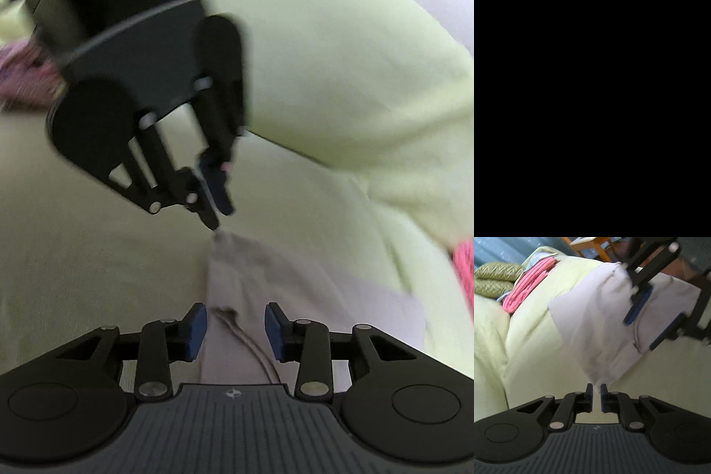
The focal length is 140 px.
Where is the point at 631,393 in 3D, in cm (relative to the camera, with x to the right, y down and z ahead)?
(5.8, 5.7, 19.4)

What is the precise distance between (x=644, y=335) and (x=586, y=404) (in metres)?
0.16

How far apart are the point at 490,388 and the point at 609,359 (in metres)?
0.40

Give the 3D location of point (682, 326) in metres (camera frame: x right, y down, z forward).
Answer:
(0.074, -0.024, 0.093)

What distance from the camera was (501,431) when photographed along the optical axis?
0.04m

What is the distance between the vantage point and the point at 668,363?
6.94 inches

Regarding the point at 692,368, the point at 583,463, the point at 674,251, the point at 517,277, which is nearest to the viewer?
the point at 583,463

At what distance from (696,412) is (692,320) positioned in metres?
0.13

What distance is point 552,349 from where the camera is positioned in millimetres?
353

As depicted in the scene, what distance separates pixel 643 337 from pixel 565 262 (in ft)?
2.17

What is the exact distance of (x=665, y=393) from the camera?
0.16 metres

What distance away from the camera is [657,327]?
20.5 cm

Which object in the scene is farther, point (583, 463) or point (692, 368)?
point (692, 368)

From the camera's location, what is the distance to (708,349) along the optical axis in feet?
0.48

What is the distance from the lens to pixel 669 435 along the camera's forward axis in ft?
0.15

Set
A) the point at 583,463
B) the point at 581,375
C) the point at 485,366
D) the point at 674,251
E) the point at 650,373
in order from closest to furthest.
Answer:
the point at 583,463 → the point at 674,251 → the point at 650,373 → the point at 581,375 → the point at 485,366

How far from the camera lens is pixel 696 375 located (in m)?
0.15

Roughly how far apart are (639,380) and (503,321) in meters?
0.75

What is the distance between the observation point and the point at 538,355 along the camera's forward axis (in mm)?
385

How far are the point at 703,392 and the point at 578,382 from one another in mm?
218

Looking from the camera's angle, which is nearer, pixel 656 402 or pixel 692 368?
pixel 656 402

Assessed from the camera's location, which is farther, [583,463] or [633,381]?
[633,381]

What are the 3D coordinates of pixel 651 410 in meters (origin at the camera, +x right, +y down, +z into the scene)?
(0.036, 0.034, 0.073)
